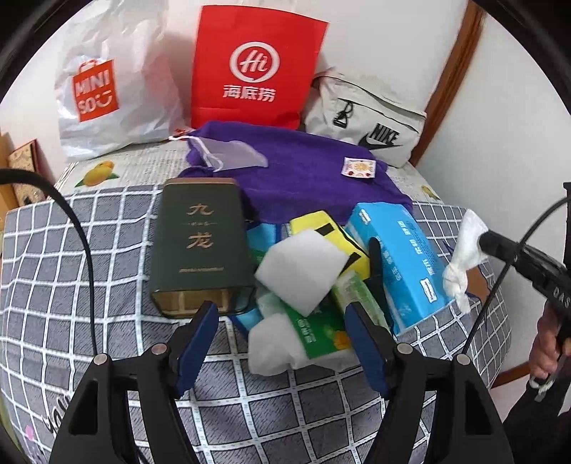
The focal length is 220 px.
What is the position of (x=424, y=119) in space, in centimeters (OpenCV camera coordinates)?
(39.6, -35.9, 43.3)

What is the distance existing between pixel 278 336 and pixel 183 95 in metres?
0.456

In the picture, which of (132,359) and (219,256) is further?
(219,256)

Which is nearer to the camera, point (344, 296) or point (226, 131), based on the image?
point (344, 296)

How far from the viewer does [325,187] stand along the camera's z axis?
0.337 m

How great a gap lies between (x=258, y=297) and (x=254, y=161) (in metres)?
0.223

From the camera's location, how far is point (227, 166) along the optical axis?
0.276 m

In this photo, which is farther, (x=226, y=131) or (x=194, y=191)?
(x=226, y=131)

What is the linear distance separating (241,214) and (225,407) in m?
0.165

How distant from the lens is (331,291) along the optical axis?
0.162m

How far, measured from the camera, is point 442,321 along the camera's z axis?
0.233 meters

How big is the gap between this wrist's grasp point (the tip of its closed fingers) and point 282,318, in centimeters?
2.5

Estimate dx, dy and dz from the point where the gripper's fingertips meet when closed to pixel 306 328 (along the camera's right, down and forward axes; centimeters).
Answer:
(1.7, 2.2, 1.6)

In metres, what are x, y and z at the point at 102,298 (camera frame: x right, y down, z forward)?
(-0.176, 0.049, 0.158)

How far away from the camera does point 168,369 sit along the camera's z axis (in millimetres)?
64

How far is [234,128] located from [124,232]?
26.5cm

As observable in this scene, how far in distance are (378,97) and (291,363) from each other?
52.2 centimetres

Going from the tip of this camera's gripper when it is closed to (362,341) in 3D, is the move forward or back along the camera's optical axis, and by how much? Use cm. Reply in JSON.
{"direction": "back", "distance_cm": 4.4}

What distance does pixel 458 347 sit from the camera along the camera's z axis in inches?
7.95

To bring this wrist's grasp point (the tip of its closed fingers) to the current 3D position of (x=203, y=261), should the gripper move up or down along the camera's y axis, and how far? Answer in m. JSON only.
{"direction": "up", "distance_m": 0.026}

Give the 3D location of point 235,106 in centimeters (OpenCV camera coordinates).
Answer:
(-9.0, -27.3, 35.2)

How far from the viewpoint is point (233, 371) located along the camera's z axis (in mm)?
157

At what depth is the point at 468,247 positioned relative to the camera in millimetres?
143

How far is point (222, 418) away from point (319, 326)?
0.109 meters

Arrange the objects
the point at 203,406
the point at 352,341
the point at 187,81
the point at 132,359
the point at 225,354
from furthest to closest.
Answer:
the point at 187,81 → the point at 225,354 → the point at 203,406 → the point at 352,341 → the point at 132,359

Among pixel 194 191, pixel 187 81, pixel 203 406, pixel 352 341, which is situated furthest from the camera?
pixel 187 81

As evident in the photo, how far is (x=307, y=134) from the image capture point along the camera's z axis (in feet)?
1.276
